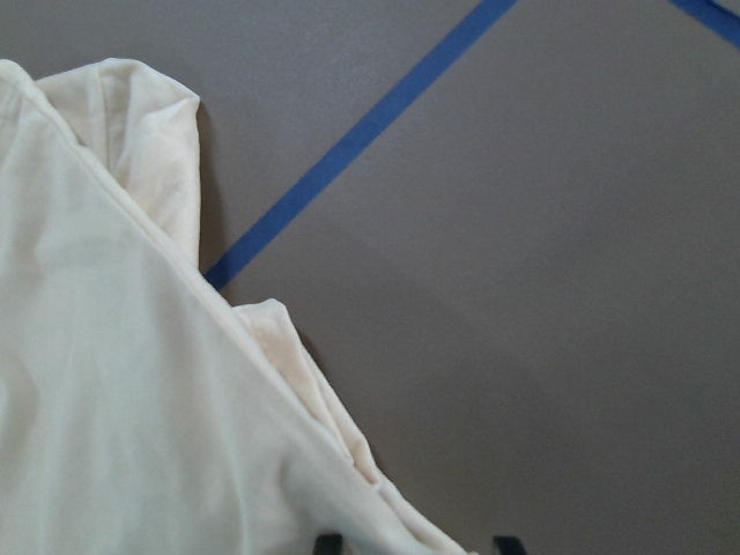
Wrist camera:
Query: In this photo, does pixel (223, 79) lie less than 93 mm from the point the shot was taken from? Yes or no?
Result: no
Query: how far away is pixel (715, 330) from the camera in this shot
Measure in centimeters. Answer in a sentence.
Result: Pixel (715, 330) lies at roughly 16.4 cm from the camera.
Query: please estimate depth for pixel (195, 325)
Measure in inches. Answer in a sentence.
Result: In this image, the depth of pixel (195, 325) is roughly 7.0 in.
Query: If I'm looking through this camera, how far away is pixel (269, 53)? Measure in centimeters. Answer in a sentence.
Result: The z-distance from the camera to pixel (269, 53) is 21.8 cm.
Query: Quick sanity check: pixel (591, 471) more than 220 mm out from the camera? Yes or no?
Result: no
